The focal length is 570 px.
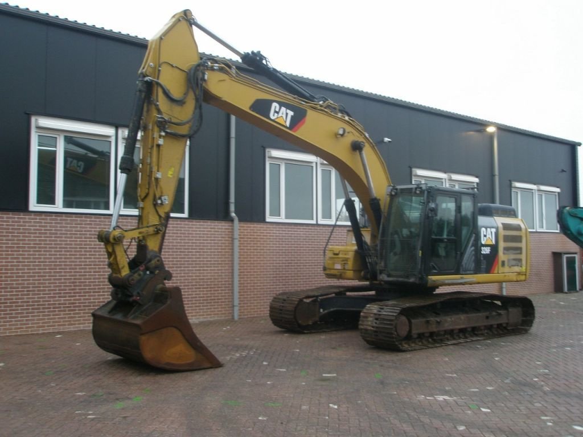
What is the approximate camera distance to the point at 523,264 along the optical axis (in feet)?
38.2

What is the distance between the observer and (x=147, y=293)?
7.15 metres

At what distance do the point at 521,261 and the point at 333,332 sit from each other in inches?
162

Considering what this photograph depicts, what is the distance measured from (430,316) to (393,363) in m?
1.85

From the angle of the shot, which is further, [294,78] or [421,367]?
[294,78]

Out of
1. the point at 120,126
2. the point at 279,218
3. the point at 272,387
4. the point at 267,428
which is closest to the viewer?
the point at 267,428

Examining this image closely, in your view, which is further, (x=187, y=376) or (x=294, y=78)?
(x=294, y=78)

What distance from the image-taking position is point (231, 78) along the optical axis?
849 centimetres

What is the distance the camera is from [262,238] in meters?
13.7

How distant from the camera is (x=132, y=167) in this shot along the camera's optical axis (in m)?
7.37

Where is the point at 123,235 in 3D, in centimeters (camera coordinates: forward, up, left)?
(693, -21, 205)

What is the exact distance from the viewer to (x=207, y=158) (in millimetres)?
13039

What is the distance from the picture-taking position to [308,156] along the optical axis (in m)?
14.8

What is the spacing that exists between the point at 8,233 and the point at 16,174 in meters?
1.11

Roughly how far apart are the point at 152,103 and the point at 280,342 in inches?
189

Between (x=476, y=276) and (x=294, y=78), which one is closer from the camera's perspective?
(x=476, y=276)

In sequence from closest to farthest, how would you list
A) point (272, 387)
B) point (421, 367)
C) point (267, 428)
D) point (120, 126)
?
point (267, 428) → point (272, 387) → point (421, 367) → point (120, 126)

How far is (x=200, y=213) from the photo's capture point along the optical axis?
12.8 meters

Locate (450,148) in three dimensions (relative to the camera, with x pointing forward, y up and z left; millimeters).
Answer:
(18453, 2288, -5179)

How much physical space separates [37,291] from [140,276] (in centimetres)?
475

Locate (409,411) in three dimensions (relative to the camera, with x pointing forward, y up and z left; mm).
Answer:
(5934, -2017, -1230)

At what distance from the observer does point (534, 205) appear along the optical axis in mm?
21109

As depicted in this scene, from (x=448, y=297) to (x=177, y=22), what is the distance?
6564 mm
